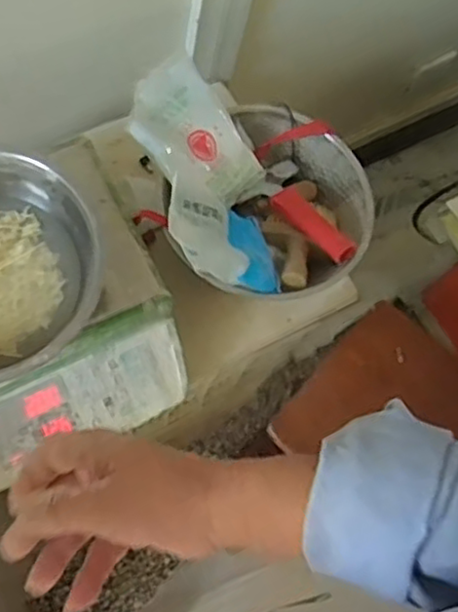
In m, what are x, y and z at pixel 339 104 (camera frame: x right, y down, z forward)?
(0.273, -0.511, 1.736)

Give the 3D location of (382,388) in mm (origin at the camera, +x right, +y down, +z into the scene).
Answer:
(204, 110, 971)

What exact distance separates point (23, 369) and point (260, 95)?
1.354m

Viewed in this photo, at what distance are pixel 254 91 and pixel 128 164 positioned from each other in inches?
39.22

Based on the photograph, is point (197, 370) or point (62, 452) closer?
point (62, 452)

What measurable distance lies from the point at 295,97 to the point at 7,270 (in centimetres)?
126.4

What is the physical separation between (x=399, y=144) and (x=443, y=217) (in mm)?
843

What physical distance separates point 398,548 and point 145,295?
404 mm

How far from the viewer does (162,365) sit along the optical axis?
741mm

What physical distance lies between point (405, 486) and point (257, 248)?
44.8cm

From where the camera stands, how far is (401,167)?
162.6 cm

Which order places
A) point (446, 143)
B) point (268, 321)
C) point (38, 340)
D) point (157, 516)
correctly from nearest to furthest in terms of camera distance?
1. point (157, 516)
2. point (38, 340)
3. point (268, 321)
4. point (446, 143)

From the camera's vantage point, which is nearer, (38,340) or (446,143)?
(38,340)

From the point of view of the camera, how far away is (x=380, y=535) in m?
0.350

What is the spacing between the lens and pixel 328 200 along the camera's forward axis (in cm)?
85.0

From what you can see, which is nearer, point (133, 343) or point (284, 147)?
point (133, 343)

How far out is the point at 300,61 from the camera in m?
1.704

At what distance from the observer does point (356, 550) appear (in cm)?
35.5

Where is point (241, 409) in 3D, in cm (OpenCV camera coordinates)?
(1.9, 20.6, 139.3)

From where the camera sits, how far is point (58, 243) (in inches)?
27.21

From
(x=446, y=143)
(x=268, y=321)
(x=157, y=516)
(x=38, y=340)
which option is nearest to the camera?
(x=157, y=516)

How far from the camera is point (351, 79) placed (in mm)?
1698

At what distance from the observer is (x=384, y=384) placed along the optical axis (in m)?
0.973
